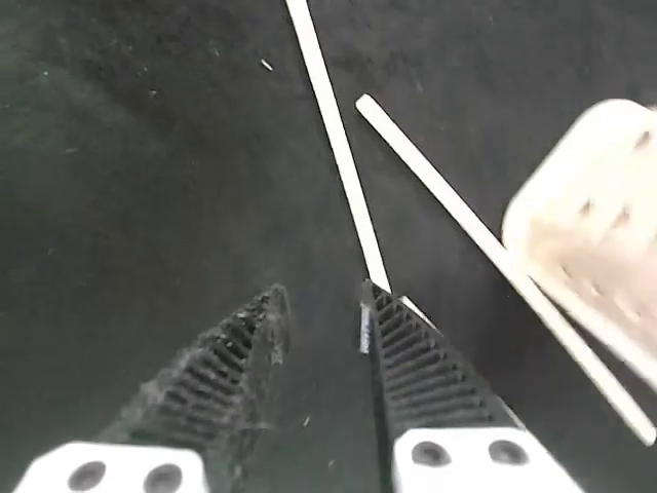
What's the distance from my viewpoint to the spot at (468, 29)? Measure in meters. Roughly is fine.

0.15

So how far away from us is the loose chopstick at (339, 135) in this picture? Measure in meters. Roughly is fine.

0.16

The spot at (623, 98) is how far from the camera? Measure in meters. Roughly is fine.

0.17

Check if the spot at (490, 364) is closer to camera than the spot at (137, 416). True or false?

false

How far back from the lens is the spot at (425, 287)? Measure in meters. Roughly is fine.

0.18

What is the depth value of the spot at (249, 157)? Measure in meters. Roughly is fine.

0.16

Please give distance of the loose chopstick at (339, 135) from the spot at (490, 364). Measure in meters. Roughly is fine.

0.11

